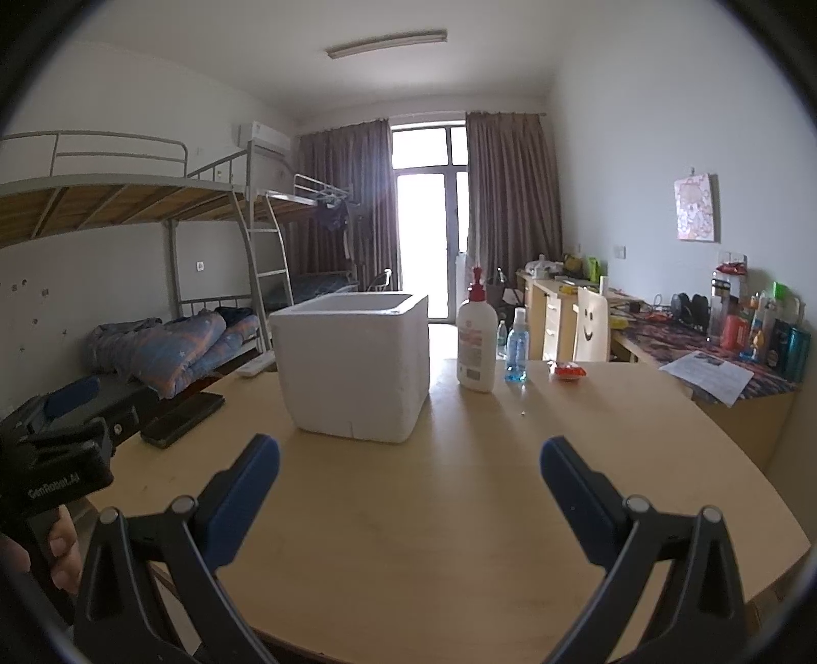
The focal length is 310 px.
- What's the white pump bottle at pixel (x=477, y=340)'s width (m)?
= 0.064
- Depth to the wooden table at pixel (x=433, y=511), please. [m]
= 0.262
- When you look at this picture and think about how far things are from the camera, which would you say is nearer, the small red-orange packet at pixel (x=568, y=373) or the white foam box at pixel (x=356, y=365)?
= white foam box
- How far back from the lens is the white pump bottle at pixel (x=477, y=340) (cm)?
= 47.0
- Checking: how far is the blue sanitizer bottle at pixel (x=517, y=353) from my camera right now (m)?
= 0.520
